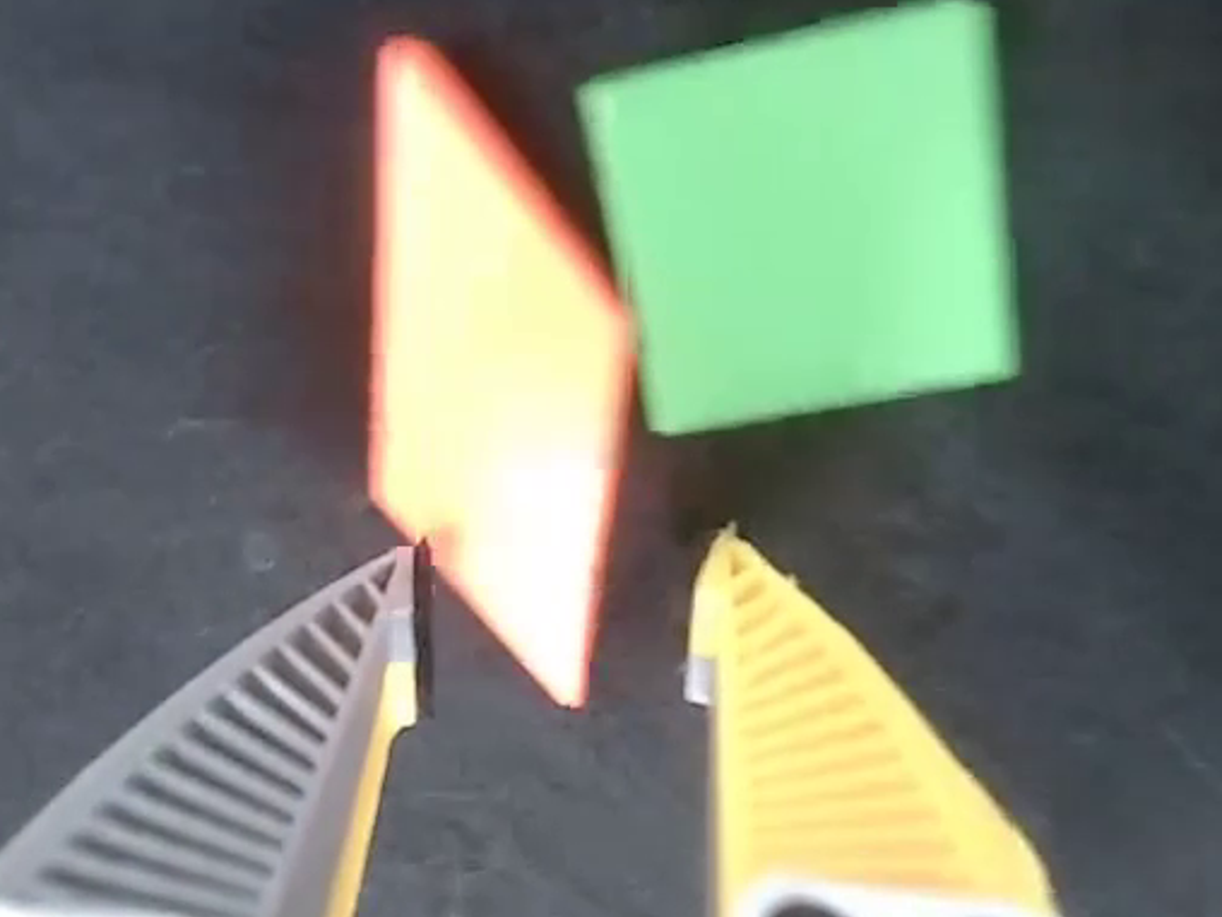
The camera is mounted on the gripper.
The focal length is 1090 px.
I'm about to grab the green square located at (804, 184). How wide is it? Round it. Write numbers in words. Four centimetres.
